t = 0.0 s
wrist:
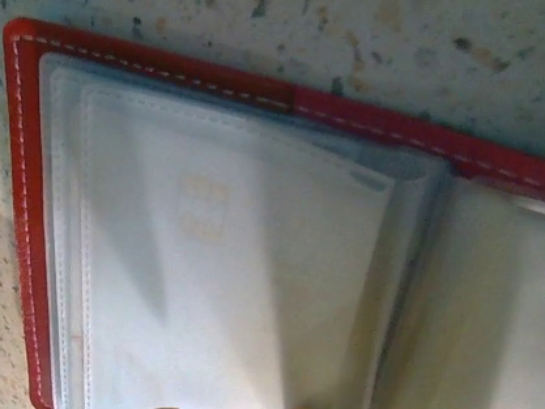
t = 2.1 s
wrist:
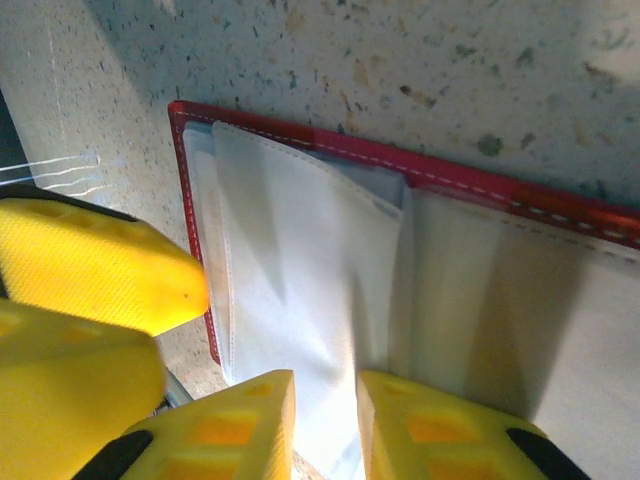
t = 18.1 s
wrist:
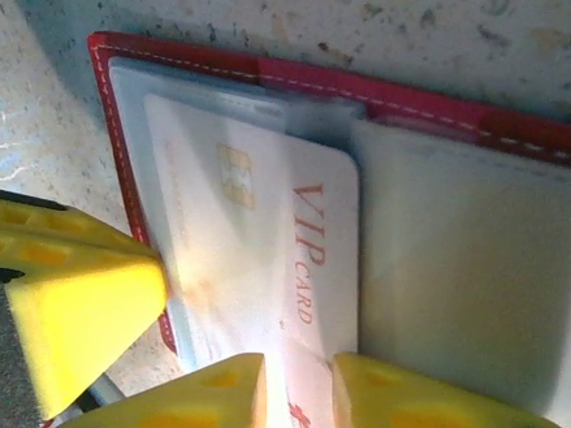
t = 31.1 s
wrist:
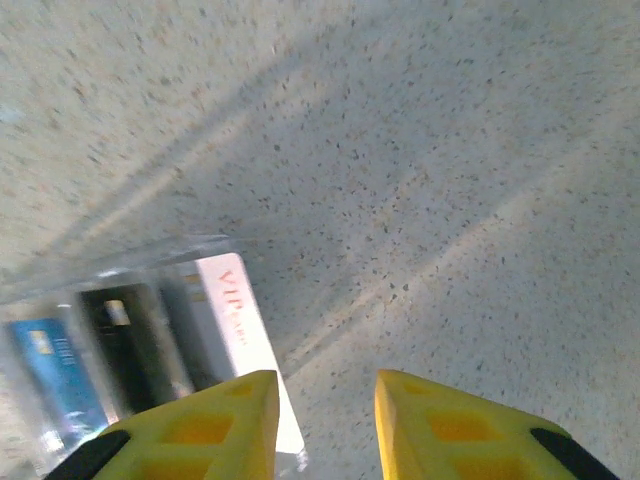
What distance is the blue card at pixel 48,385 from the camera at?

Approx. 168 mm

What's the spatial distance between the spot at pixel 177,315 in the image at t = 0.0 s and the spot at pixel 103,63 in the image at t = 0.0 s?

Approx. 49 mm

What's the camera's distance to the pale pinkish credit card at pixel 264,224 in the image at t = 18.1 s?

Approx. 91 mm

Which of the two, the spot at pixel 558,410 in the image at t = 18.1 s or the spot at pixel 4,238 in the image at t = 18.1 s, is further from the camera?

The spot at pixel 4,238 in the image at t = 18.1 s

